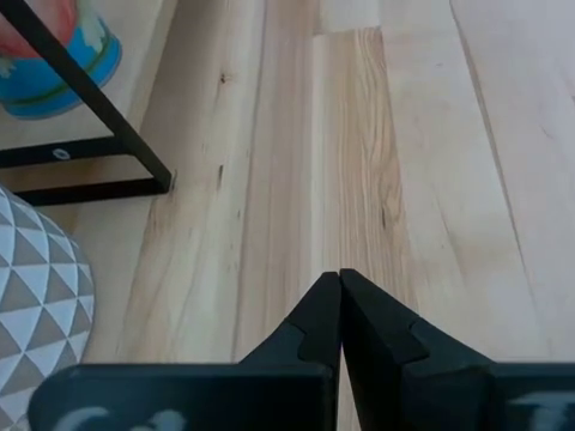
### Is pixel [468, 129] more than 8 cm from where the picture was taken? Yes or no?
Yes.

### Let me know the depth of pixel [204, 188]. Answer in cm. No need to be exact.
21 cm.

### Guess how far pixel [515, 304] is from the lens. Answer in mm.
147 mm.

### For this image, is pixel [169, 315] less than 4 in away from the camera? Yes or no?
No.

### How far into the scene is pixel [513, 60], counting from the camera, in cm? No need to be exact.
21 cm.

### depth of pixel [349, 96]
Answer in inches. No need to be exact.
9 in.

